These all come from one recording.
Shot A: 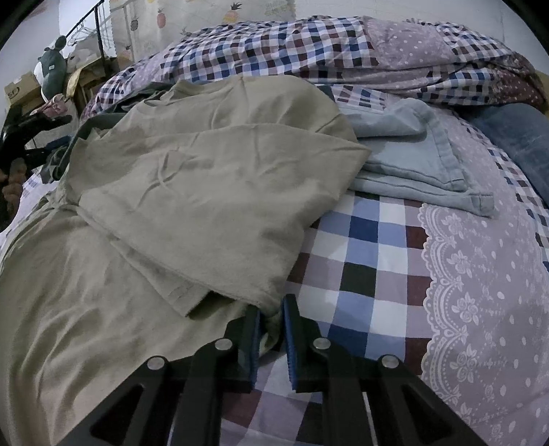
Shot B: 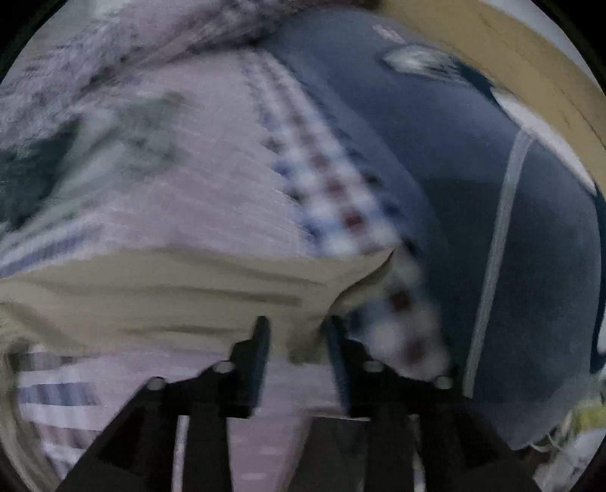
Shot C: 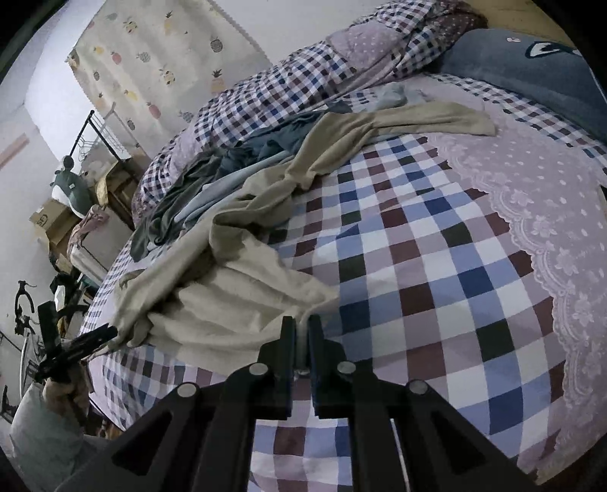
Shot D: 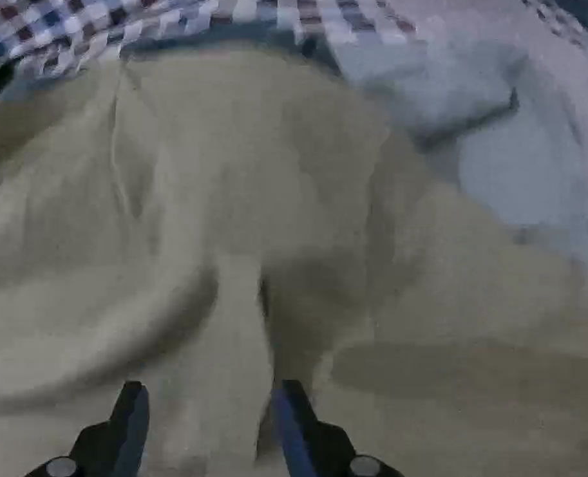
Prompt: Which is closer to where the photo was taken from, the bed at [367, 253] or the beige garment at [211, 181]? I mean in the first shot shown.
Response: The bed is in front.

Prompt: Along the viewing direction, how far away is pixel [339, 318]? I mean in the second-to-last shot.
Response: I'd say 18cm.

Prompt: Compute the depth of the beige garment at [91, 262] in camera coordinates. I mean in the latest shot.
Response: Around 18cm.

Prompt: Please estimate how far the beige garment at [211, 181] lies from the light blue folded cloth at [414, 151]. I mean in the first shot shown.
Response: Estimated: 23cm.

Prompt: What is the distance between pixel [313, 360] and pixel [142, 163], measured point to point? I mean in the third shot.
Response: Around 189cm, point to point.

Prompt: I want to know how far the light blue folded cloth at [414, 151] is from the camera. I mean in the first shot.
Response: The light blue folded cloth at [414, 151] sits about 22cm away.

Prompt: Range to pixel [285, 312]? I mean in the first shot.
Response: It's 10cm away.

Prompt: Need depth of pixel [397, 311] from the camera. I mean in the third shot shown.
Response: I'd say 16cm.

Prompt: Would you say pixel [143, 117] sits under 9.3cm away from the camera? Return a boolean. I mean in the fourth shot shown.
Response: False

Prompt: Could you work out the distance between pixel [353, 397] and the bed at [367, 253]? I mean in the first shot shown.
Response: approx 12cm

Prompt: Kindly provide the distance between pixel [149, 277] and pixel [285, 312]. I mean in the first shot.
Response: About 10cm.

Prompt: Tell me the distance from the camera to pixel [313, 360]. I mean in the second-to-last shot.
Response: Pixel [313, 360] sits about 9cm away.

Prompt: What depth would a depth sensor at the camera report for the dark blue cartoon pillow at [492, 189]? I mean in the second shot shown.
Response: Close to 13cm.

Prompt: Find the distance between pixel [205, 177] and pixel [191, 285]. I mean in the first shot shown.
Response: Around 9cm.

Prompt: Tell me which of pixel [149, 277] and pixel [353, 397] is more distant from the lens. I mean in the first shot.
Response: Farther: pixel [149, 277]

